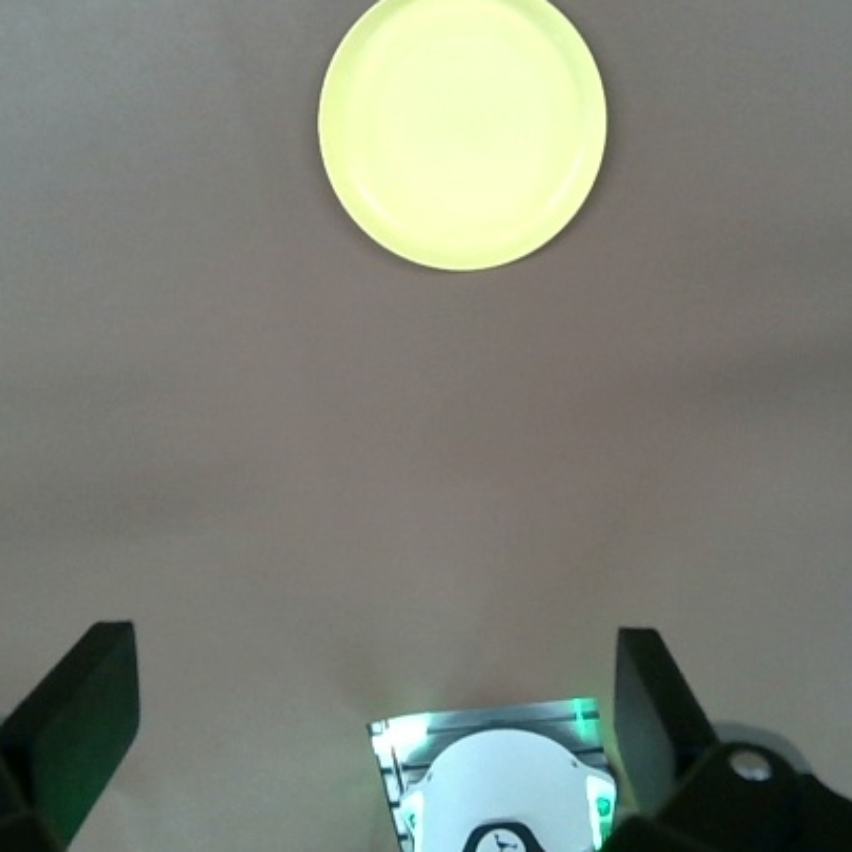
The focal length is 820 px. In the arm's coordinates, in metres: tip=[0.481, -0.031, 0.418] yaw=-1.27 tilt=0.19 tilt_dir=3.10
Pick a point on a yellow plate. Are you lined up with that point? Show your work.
Yellow plate: at (463, 102)
Going straight down, the gripper lands at: (454, 264)
Error right in the image ≈ 0.007 m
Error up in the image ≈ 0.107 m
Image right, in the arm's axes = (cos(yaw), sin(yaw)) = (cos(-1.27), sin(-1.27)) = (0.296, -0.955)
Image up, in the arm's axes = (-sin(yaw), cos(yaw)) = (0.955, 0.296)
Move = error right × image right + error up × image up = 0.007 × (0.296, -0.955) + 0.107 × (0.955, 0.296) = (0.104, 0.025) m
Goal = tip + move = (0.481, -0.031) + (0.104, 0.025) = (0.585, -0.006) m
Distance to move = √(0.104² + 0.025²) = 0.107 m
Lined up (within 0.02 m)? 0.107 ≥ 0.02, so no
